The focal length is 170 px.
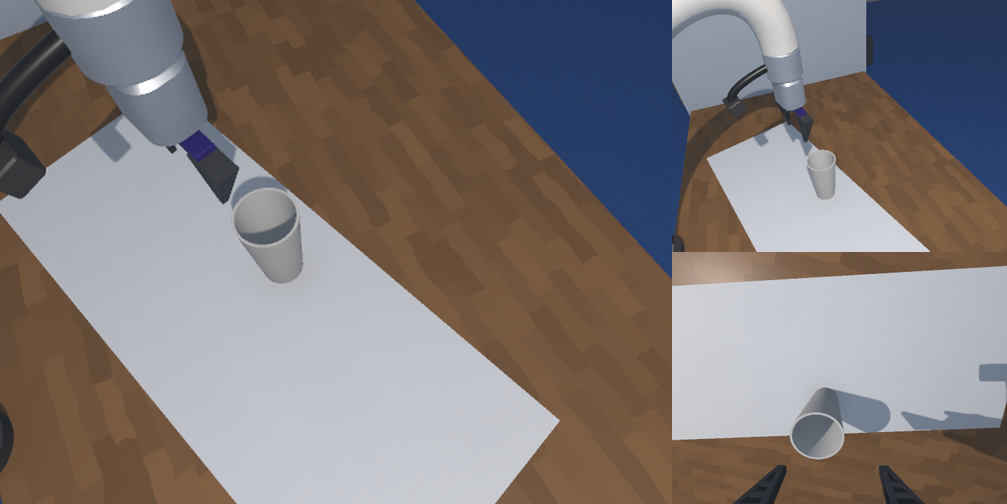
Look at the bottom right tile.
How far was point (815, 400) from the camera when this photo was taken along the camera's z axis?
0.784ft

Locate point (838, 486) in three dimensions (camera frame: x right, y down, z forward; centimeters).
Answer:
(-0.1, 24.2, 37.1)

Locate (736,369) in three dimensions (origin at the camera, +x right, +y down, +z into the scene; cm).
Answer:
(-18.2, -1.5, 29.7)

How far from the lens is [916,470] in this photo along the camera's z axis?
356 millimetres

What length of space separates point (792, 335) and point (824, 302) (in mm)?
75

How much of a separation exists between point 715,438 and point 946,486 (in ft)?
1.651

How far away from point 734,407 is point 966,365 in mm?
427

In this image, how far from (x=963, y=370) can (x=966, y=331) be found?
0.067 metres

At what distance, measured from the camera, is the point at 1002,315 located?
0.268m

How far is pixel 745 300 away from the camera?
0.265m

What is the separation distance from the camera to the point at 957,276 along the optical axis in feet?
0.830

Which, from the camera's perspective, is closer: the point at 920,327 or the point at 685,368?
the point at 920,327

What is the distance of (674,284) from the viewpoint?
10.23 inches

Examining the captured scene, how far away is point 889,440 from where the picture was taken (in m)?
0.335

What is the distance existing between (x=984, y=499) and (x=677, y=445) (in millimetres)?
680

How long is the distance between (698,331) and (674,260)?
0.102 meters

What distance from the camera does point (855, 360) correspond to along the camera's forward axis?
11.43 inches

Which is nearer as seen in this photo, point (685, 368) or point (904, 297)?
point (904, 297)

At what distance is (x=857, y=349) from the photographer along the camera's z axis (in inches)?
11.22

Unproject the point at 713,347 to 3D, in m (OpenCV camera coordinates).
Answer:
(-0.215, -0.052, 0.286)
